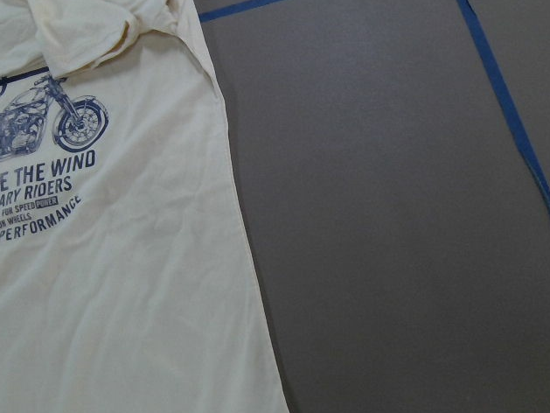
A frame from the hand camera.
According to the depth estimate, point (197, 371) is 28 cm from the camera.
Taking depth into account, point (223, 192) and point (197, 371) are 13 cm apart.
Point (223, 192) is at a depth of 31 cm.
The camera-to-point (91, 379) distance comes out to 28 cm.
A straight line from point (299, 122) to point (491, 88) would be 15 cm long.
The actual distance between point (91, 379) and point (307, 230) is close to 19 cm.
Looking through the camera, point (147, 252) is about 31 cm away.
